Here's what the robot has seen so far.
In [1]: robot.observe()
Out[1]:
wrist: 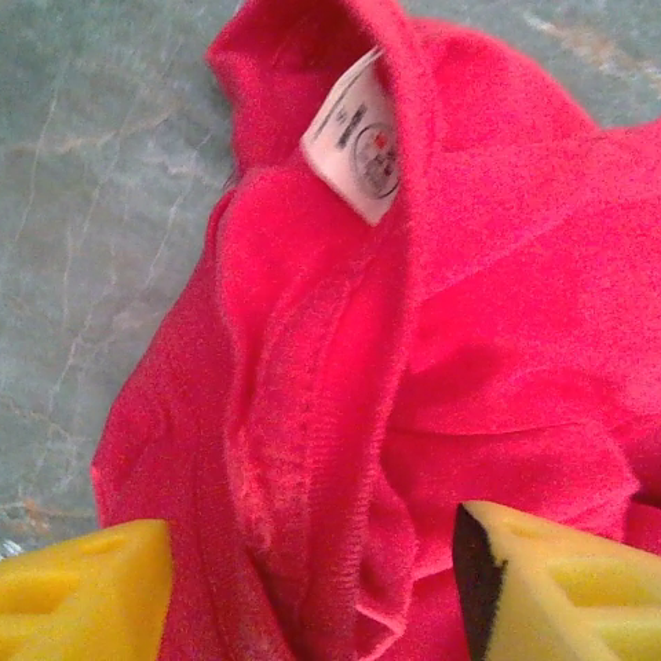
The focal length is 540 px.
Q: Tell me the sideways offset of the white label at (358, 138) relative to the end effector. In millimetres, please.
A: 10 right
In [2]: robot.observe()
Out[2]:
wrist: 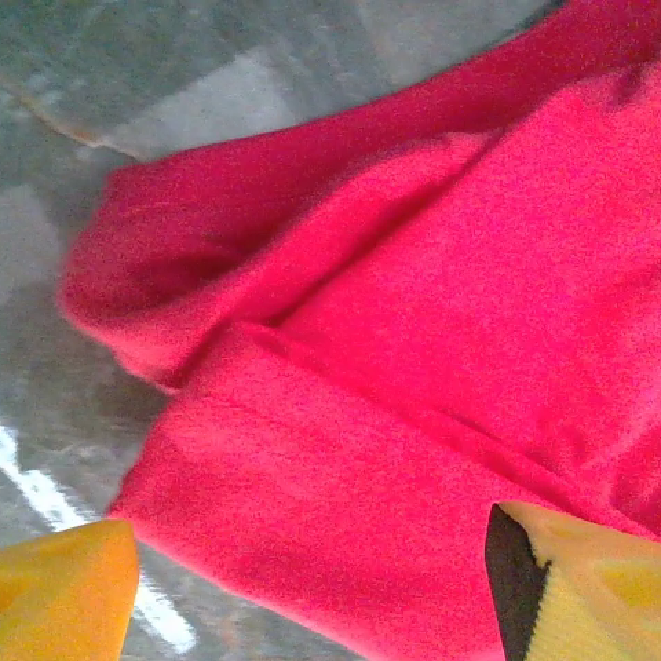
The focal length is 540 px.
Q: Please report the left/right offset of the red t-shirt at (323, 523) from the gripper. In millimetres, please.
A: 3 right
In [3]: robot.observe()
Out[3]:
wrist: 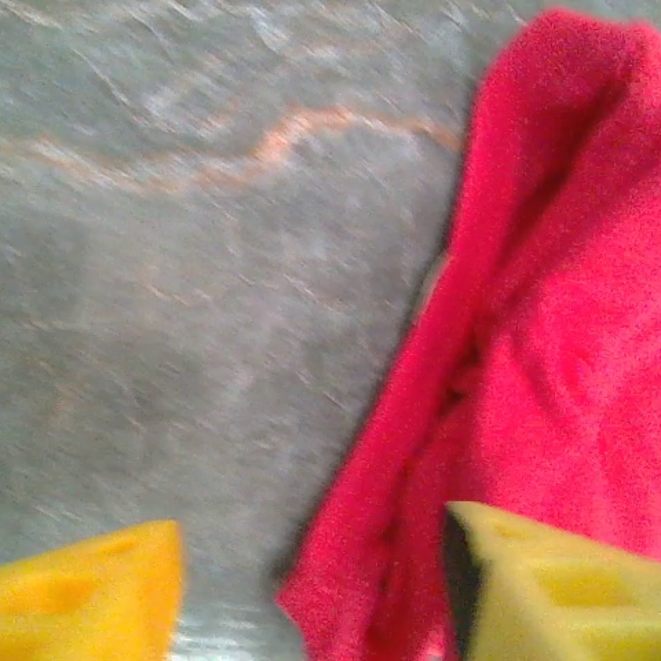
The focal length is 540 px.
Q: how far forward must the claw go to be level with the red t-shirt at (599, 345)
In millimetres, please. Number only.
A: 62
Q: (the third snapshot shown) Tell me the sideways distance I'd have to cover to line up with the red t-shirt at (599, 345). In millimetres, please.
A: 78 right
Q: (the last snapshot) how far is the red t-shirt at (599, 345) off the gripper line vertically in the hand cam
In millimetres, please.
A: 5 up
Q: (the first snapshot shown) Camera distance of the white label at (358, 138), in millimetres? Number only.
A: 115
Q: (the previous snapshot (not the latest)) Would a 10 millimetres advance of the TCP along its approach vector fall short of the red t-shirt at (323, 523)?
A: yep
